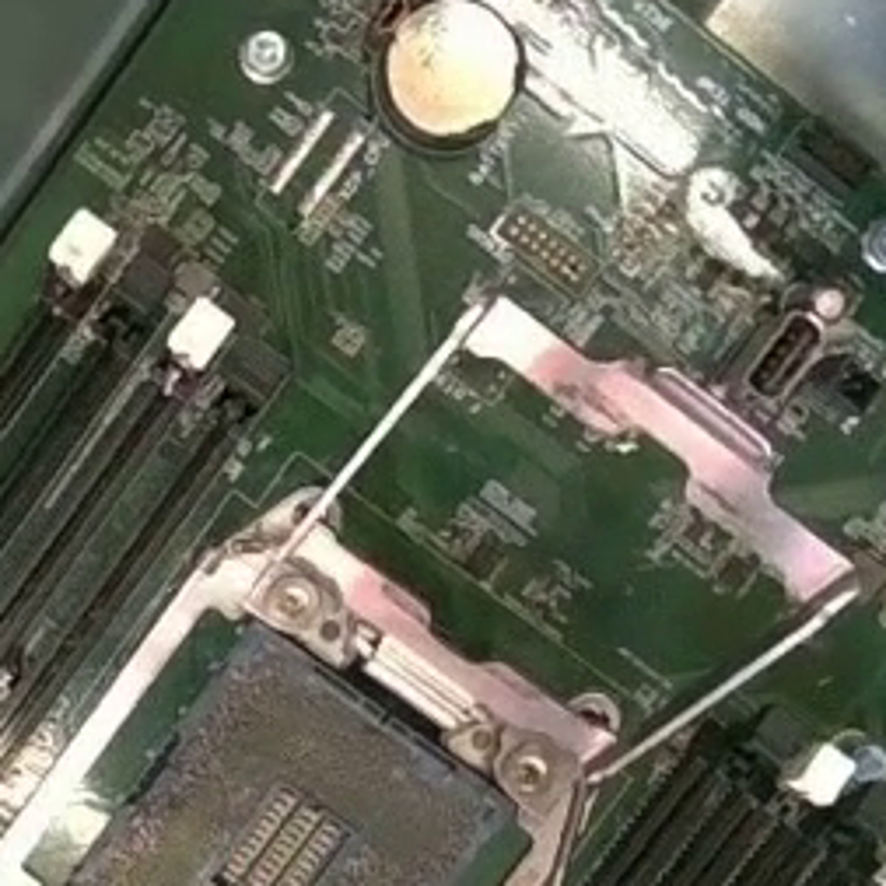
If the round coin battery @ (443, 68) tows the black socket @ (271, 824) behind it, which way is the pair heading in the image, right or left? -> Right.
If this photo were rotated 90 degrees counterclockwise, would the black socket @ (271, 824) end up above or below the round coin battery @ (443, 68)? -> Below.
